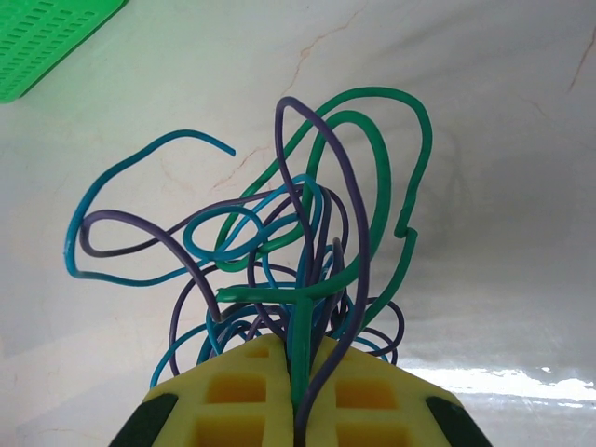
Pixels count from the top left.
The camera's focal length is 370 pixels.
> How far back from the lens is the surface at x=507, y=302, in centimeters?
13.2 centimeters
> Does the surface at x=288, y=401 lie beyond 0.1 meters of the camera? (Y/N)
N
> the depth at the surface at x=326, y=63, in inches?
6.3 inches
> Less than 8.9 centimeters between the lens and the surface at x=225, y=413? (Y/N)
Y
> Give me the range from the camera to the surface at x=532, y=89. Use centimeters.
12.2 centimeters
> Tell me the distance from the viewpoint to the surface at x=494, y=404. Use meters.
0.137 meters
